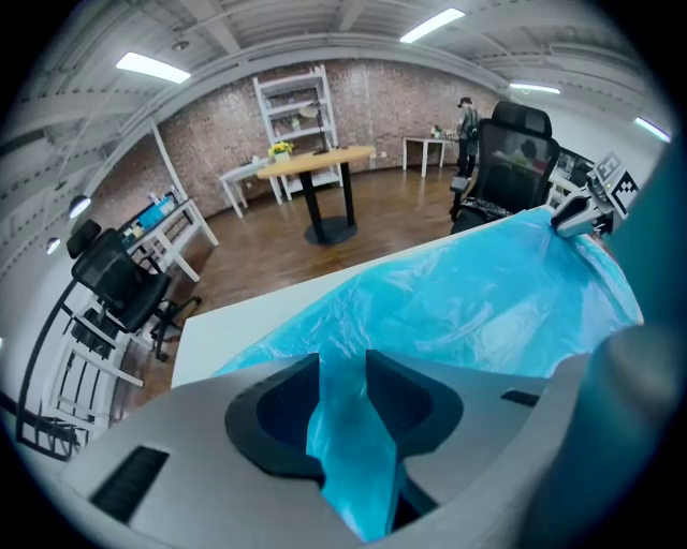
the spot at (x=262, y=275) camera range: 136.9 cm
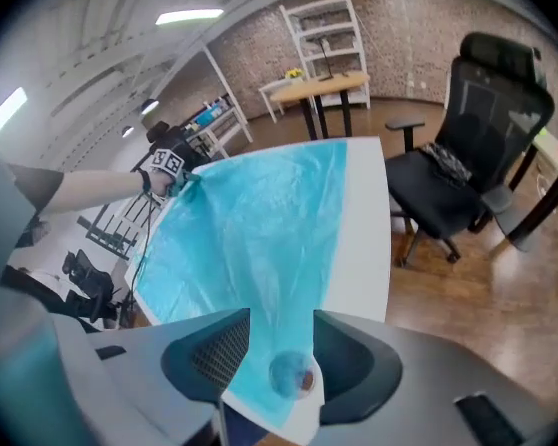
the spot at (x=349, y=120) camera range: 136.1 cm
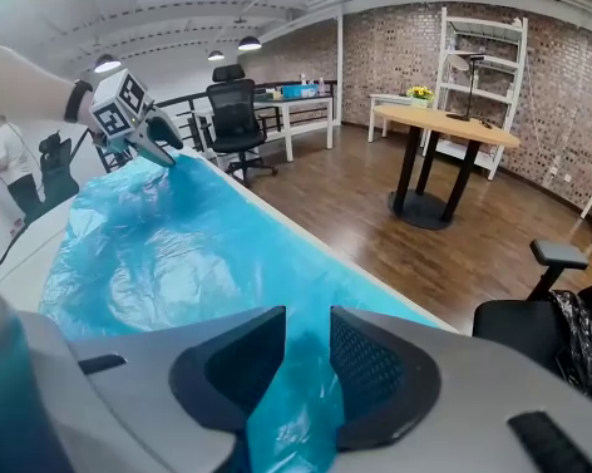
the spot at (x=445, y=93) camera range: 179.5 cm
